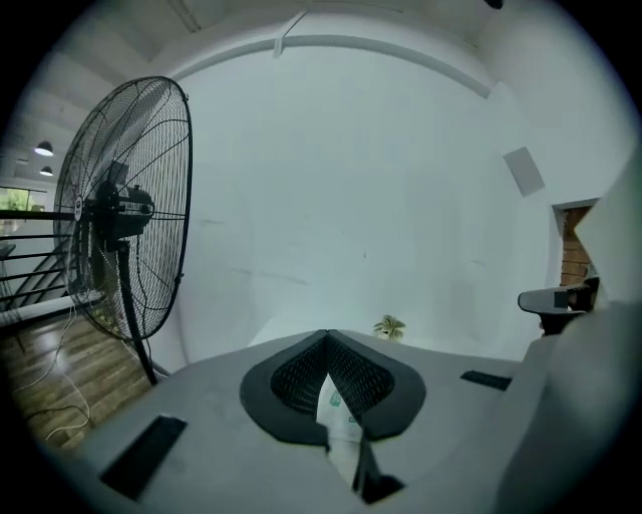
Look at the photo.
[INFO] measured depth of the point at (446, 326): 44 cm
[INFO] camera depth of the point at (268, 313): 47 cm
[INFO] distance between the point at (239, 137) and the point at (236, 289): 56 cm
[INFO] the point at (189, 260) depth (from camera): 47 cm
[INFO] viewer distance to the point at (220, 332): 48 cm
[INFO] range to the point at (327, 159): 43 cm
